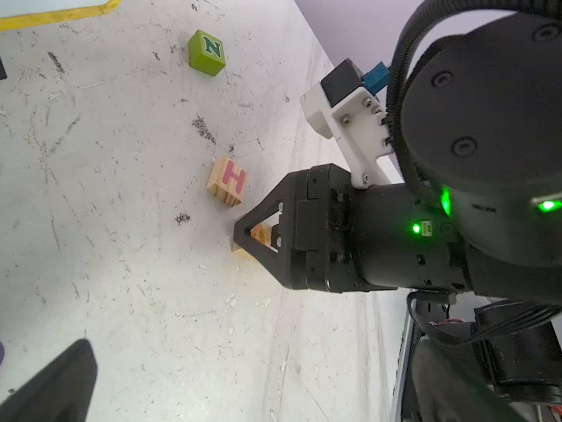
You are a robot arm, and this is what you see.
Could you estimate how far the block at pixel <262, 235> is from the camera in cm?
=> I'd estimate 25 cm.
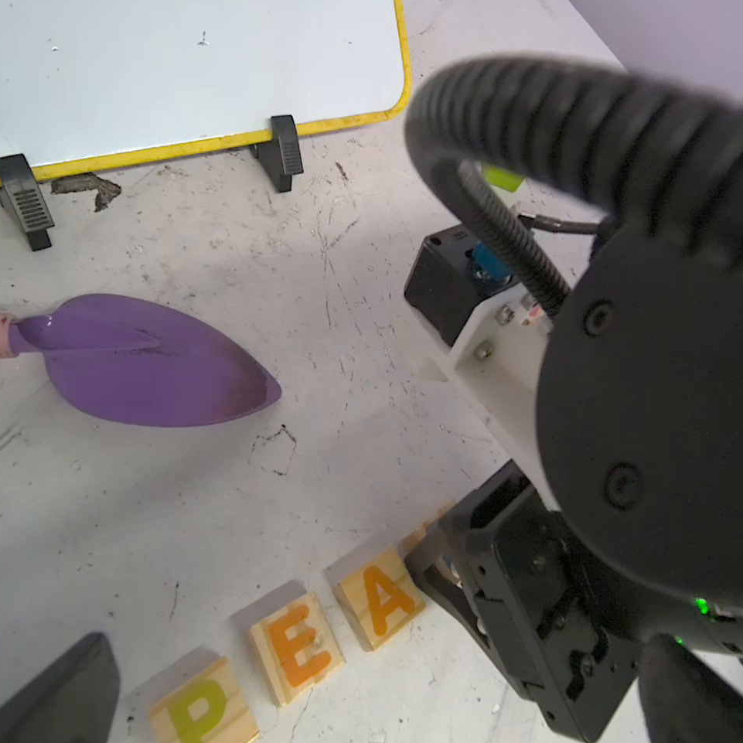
Could you estimate how far the trowel at pixel <138, 362> is from the camera in cm?
=> I'd estimate 22 cm.
